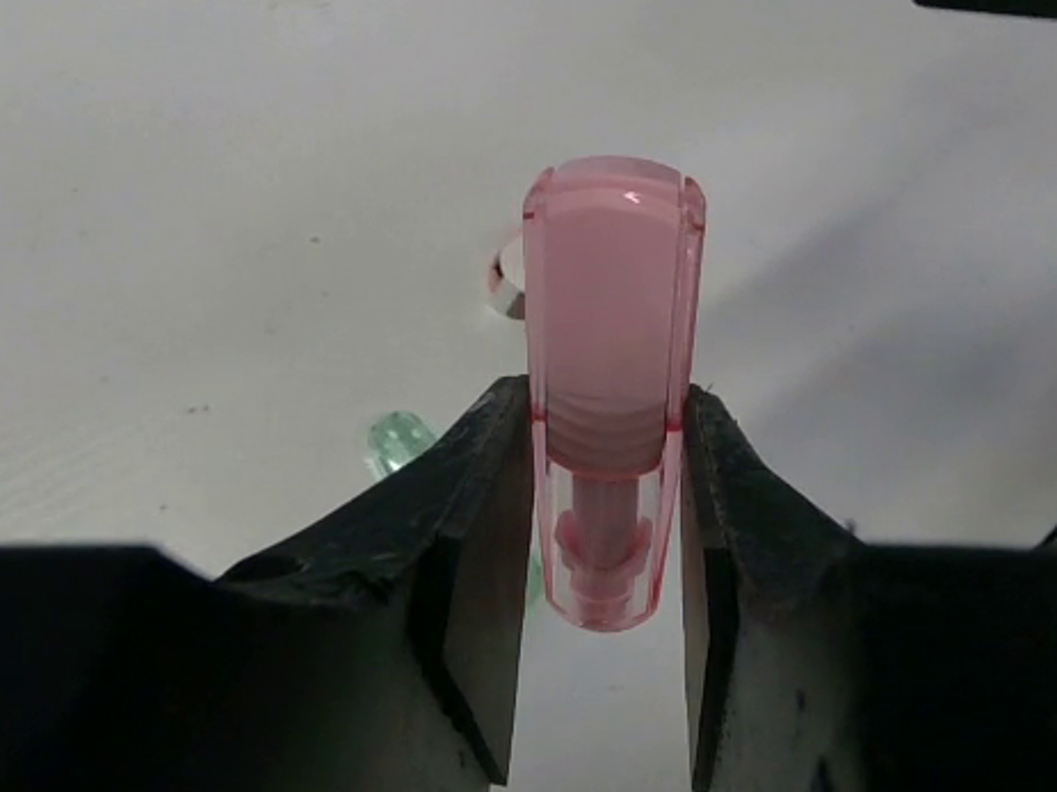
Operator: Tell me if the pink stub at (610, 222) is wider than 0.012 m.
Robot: yep
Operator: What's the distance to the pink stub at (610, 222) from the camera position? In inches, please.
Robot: about 4.9 in
